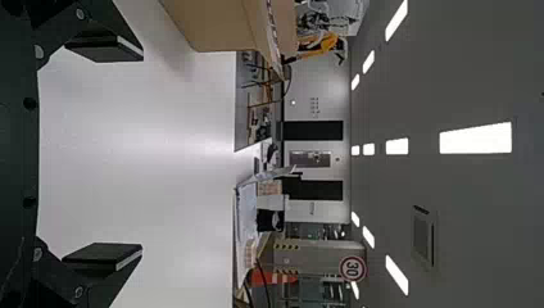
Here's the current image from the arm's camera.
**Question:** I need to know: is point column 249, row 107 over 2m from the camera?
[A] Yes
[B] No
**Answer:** [A] Yes

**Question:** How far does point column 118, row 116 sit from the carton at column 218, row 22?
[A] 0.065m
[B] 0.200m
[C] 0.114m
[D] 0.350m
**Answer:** [B] 0.200m

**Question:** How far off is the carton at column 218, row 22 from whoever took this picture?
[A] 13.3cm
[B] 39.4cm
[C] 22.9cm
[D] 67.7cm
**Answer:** [B] 39.4cm

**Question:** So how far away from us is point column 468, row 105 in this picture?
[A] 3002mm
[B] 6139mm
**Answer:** [A] 3002mm

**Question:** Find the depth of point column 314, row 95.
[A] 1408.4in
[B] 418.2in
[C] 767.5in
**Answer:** [B] 418.2in

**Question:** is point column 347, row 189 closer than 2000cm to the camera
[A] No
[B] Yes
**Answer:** [B] Yes

